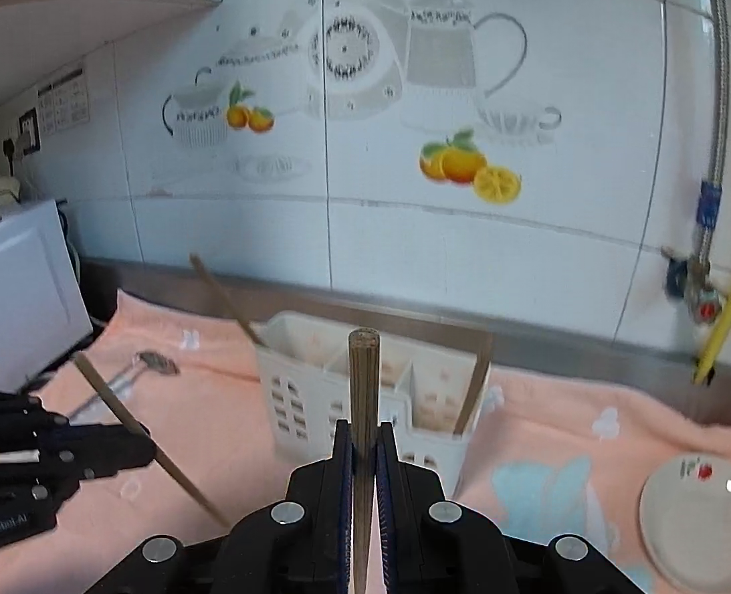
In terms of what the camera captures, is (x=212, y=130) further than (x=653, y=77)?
Yes

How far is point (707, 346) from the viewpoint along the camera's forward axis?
33.4 centimetres

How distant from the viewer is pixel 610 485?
344 millimetres

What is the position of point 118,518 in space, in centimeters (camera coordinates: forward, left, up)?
(30.8, 24.5, -21.4)

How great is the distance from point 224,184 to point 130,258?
255 millimetres

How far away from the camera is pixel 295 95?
0.391 meters

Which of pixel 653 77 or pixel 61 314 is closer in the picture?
pixel 653 77

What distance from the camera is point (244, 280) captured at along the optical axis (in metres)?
0.516

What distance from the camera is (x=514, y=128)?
33.8 centimetres

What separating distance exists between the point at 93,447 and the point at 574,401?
0.433 metres

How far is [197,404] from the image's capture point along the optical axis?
461 mm

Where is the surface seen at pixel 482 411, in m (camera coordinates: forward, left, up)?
(0.445, -0.135, -0.129)

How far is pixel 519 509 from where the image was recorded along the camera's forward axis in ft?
1.101

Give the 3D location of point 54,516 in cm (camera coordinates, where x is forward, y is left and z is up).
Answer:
(11.4, 12.8, -8.6)

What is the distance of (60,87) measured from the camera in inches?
18.91

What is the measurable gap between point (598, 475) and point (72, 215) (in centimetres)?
89.2

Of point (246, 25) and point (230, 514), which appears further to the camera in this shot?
point (246, 25)

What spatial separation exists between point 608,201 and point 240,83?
15.74 inches

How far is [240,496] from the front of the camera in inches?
13.83

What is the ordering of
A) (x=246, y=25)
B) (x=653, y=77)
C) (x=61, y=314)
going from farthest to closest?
1. (x=61, y=314)
2. (x=246, y=25)
3. (x=653, y=77)

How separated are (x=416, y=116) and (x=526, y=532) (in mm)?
401

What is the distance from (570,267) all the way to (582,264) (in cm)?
1.3

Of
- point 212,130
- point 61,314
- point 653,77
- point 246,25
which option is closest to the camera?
point 653,77
